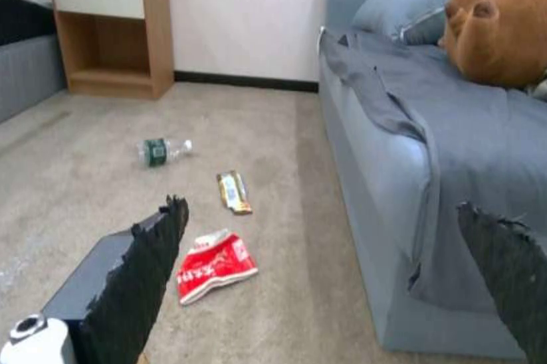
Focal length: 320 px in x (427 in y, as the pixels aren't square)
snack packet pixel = x=215, y=266
